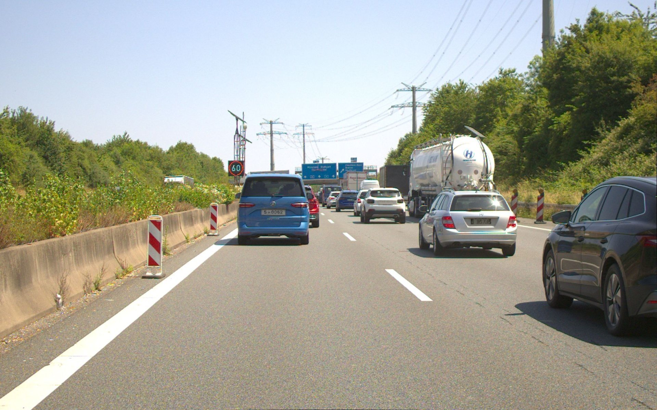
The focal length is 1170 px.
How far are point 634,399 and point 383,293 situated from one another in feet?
26.8

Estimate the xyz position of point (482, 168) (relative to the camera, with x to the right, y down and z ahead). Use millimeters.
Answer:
(6681, -1389, 50065)

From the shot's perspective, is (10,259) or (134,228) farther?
(134,228)

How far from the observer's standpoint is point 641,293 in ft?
36.7

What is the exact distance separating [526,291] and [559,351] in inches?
233

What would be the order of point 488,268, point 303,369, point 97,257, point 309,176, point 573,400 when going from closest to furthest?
1. point 573,400
2. point 303,369
3. point 97,257
4. point 488,268
5. point 309,176

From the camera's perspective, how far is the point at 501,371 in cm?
969

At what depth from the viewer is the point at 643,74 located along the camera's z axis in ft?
241

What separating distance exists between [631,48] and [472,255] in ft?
171

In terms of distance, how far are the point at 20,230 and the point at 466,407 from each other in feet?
23.6

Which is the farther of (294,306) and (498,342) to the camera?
(294,306)

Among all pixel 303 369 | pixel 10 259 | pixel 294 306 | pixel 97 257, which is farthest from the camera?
pixel 97 257

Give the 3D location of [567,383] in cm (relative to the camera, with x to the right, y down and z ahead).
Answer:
(185, 139, 900)

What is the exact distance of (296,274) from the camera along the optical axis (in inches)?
798

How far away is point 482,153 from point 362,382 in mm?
41750

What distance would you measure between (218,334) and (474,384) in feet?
12.0

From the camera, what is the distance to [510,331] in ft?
40.4

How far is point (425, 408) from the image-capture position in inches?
316

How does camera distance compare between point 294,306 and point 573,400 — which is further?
point 294,306

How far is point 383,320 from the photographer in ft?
43.8

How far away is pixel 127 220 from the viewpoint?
21.2 metres

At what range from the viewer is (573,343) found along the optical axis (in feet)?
37.4

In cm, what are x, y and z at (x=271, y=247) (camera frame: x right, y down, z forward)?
(-133, 113, 2853)
